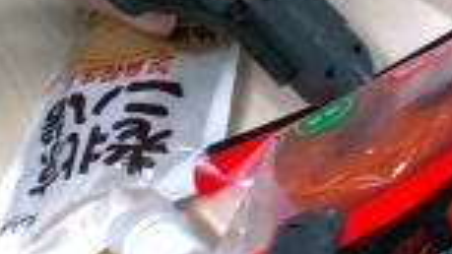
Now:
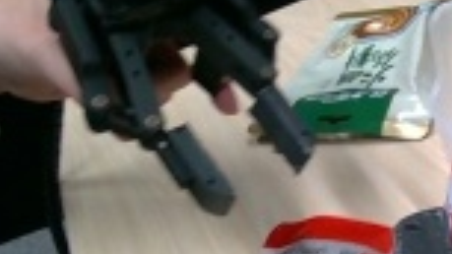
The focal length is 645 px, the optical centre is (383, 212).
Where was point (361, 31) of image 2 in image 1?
out of view
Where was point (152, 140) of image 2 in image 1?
moved
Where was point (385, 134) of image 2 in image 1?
out of view
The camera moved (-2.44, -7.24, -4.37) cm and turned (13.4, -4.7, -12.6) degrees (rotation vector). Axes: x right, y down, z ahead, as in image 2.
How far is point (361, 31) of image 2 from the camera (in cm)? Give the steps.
Match in image 1: out of view, so can't triangulate
Depth by eye ≈ 51.3 cm
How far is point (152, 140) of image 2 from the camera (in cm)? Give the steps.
Match in image 1: it moved, so can't triangulate
Depth by eye ≈ 27.3 cm
